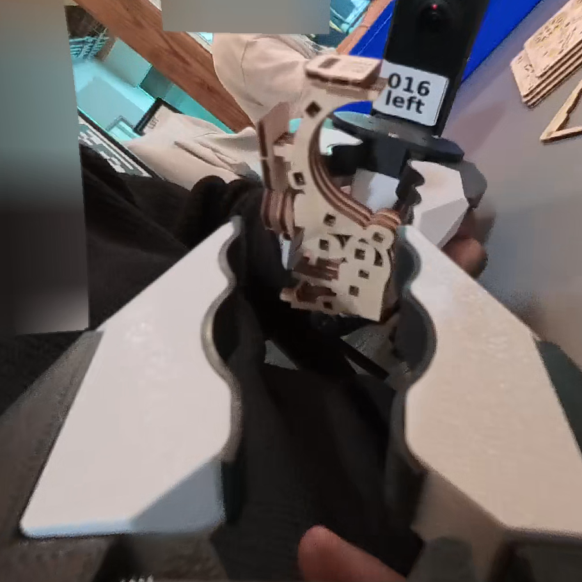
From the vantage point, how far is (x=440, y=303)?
0.099 meters

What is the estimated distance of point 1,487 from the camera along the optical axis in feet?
0.230

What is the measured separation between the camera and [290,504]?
0.751ft

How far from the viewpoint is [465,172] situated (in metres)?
0.245

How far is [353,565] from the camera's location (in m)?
0.153

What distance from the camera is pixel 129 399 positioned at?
82mm

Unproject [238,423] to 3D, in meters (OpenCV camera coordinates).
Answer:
(-0.007, 0.019, 0.077)

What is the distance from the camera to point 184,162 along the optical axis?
48.91 inches

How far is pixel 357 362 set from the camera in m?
0.357

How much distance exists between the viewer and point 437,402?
7.9cm
